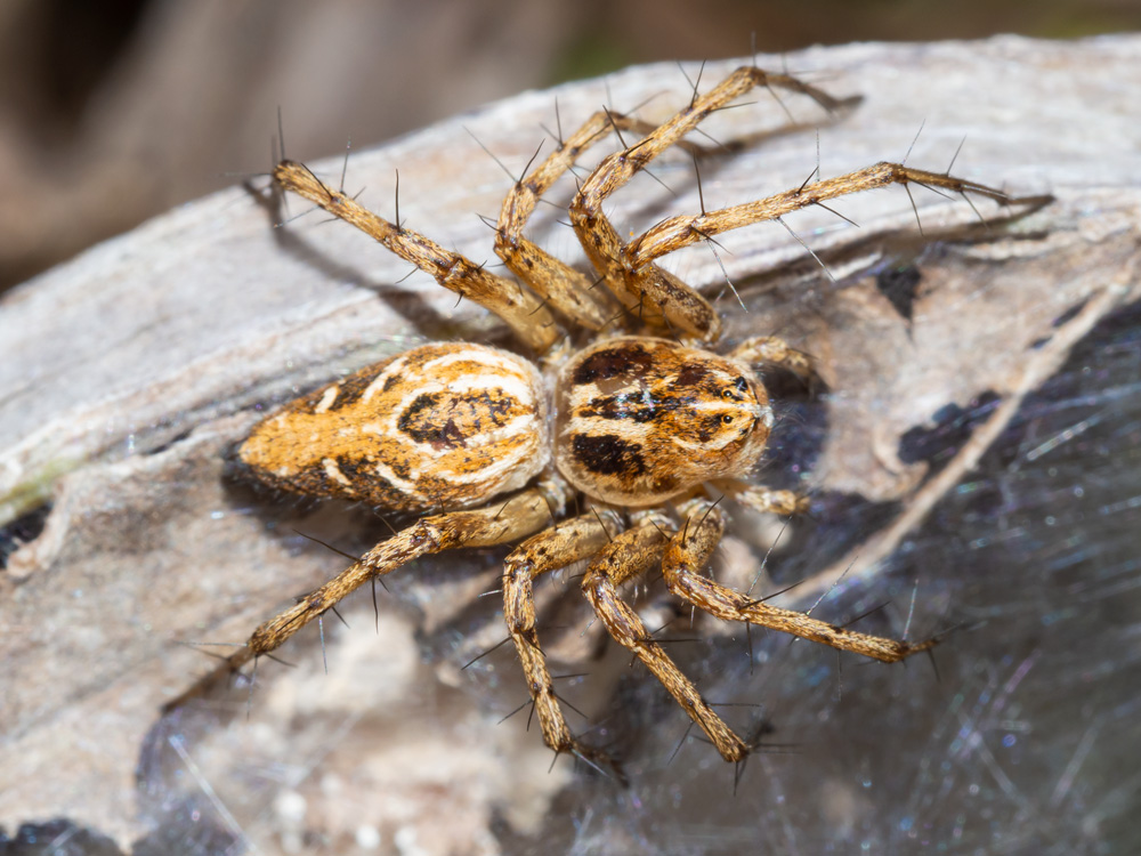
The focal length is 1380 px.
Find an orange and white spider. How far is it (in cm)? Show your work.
Pixel: (569, 416)
Edge pixels: (172, 703), (912, 169)
Span in the image = √((912 - 172)² + (703 - 169)²) = 913 px
Actual span ≈ 1.3 cm
Distance from the camera = focal length × actual span / span in the image = 1380 × 1.3 / 913 = 2.0 cm
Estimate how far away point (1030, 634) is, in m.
0.021
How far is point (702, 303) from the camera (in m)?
0.019
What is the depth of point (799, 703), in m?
0.020
